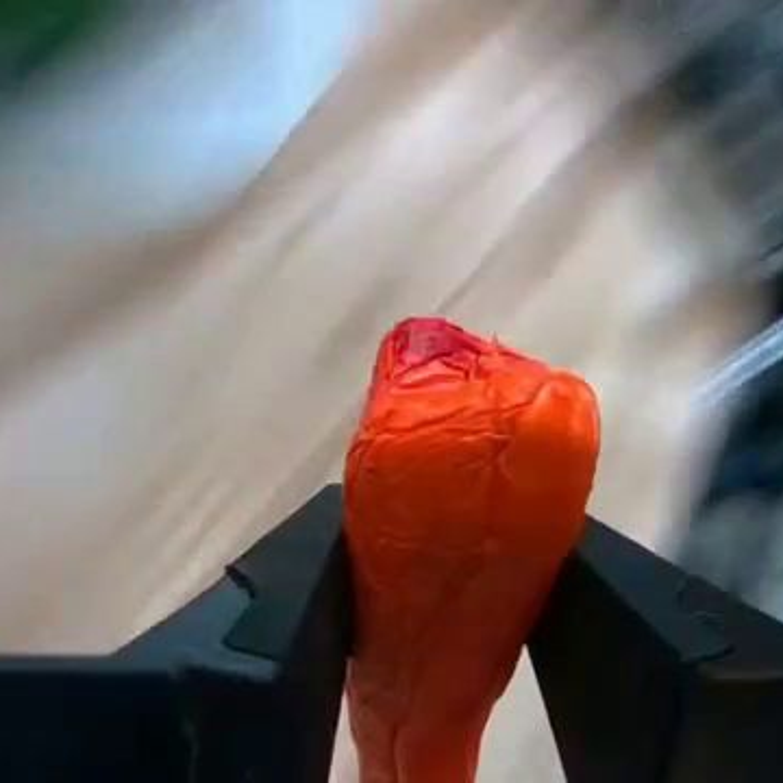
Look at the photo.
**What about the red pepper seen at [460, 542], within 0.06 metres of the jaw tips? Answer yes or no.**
Yes

